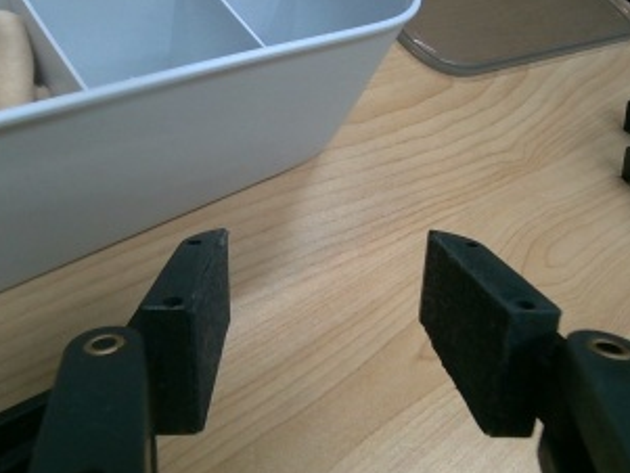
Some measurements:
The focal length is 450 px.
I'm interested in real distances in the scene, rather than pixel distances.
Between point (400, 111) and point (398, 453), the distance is 6.9 in.
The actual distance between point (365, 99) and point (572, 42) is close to 9.2 in.
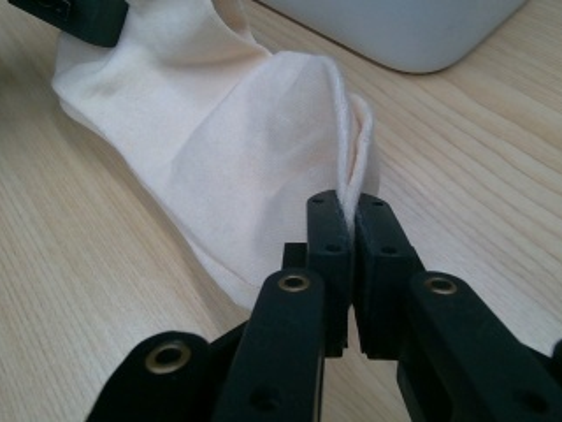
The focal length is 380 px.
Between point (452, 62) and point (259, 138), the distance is 4.2 in.
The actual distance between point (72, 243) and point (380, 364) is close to 5.2 in.
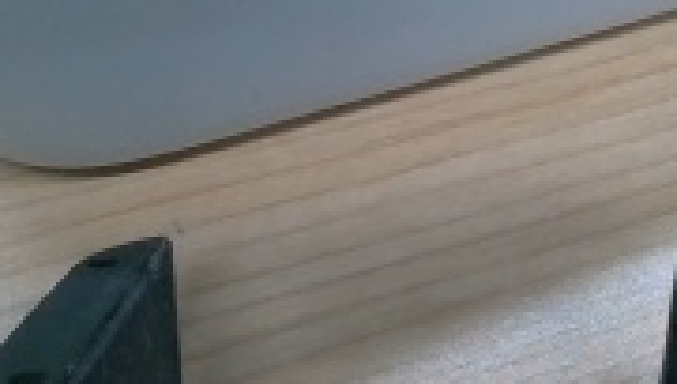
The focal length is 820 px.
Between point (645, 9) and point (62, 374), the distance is 4.3 in.
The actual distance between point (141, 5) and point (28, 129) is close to 1.0 in.
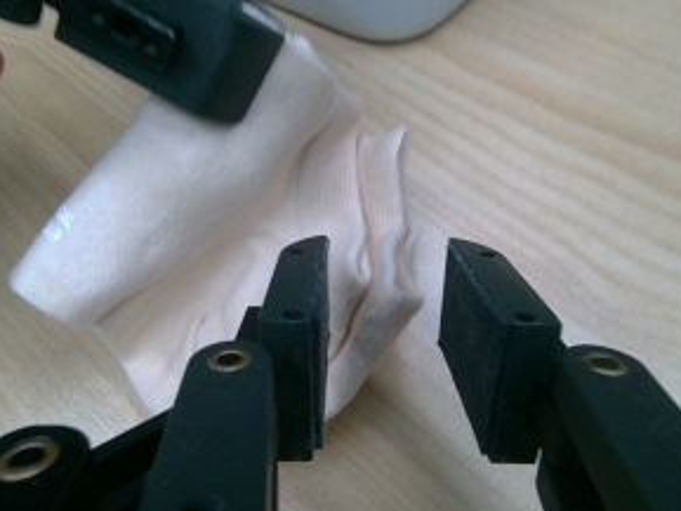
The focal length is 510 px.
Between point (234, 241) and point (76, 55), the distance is 6.1 in.
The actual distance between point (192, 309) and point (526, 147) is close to 4.7 in.
